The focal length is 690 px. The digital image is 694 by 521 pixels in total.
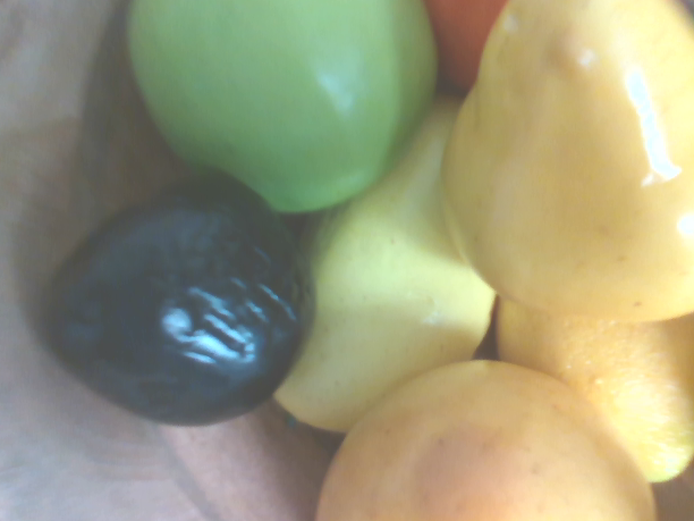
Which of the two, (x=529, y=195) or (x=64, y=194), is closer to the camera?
(x=529, y=195)

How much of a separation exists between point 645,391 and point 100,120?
0.187m

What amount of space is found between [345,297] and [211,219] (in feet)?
0.163

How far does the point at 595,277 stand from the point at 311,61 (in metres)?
0.088

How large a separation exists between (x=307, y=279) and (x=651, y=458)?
0.118 metres

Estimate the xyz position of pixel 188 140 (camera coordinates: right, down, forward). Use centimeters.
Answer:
(-4.5, -3.4, 19.4)

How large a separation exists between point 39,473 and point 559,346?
15.6 cm

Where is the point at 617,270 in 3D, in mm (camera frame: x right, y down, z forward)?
(60, 2, 153)

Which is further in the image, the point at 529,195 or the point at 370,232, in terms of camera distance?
the point at 370,232

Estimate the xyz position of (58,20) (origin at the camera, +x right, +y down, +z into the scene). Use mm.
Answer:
(-87, -73, 210)

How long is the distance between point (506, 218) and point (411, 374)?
0.222 feet

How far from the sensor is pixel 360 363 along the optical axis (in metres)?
0.209

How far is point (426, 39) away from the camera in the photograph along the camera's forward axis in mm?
196

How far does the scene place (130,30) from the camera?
7.53 inches

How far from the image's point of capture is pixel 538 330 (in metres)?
0.213

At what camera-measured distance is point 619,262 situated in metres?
0.151

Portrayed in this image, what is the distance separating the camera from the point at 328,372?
0.210 metres

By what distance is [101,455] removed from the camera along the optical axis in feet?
0.685

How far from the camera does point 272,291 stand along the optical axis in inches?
7.21

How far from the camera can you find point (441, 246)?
0.207m
